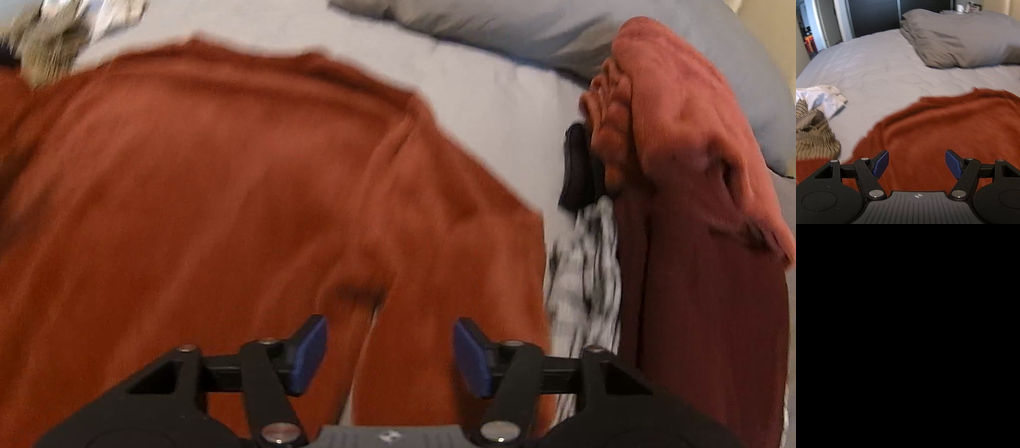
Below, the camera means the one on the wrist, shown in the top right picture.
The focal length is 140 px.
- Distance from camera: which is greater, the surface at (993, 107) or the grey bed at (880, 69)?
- The grey bed at (880, 69)
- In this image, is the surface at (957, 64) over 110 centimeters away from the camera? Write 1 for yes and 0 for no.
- 0
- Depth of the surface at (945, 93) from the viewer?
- 45.5 centimeters
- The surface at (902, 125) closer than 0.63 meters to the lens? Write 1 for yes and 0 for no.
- 1
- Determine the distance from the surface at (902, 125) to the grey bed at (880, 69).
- 37.6 centimeters
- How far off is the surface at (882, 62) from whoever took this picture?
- 66.8 centimeters
